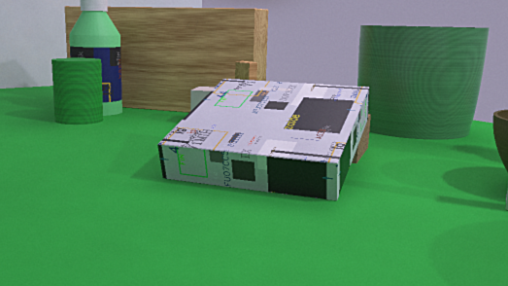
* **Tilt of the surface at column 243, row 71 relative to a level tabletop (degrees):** 90 degrees
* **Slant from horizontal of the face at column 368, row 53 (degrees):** 89 degrees
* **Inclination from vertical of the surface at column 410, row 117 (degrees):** 6 degrees
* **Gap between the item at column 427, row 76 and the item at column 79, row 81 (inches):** 10.7 inches
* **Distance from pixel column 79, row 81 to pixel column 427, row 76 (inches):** 13.5 inches
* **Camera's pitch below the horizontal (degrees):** 12 degrees
